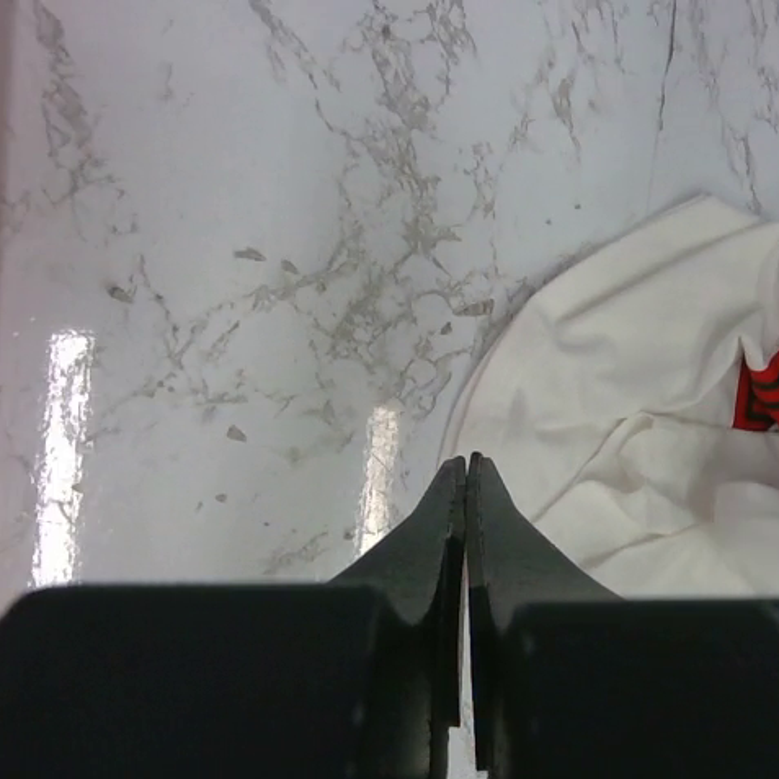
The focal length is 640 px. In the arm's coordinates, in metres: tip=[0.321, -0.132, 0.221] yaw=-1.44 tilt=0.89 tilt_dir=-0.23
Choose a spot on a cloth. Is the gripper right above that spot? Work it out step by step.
Cloth: at (722, 371)
Where the gripper would land: (313, 408)
Offset right in the picture ≈ 0.284 m
Offset up in the picture ≈ 0.016 m
Picture right, in the arm's axes = (cos(yaw), sin(yaw)) = (cos(-1.44), sin(-1.44)) = (0.130, -0.991)
Picture up, in the arm's axes = (-sin(yaw), cos(yaw)) = (0.991, 0.130)
Move = offset right × picture right + offset up × picture up = 0.284 × (0.130, -0.991) + 0.016 × (0.991, 0.130) = (0.053, -0.279) m
Target = tip + move = (0.321, -0.132) + (0.053, -0.279) = (0.374, -0.411) m
Length of the move = √(0.053² + (-0.279)²) = 0.284 m
Lined up (within 0.02 m)? 0.284 ≥ 0.02, so no
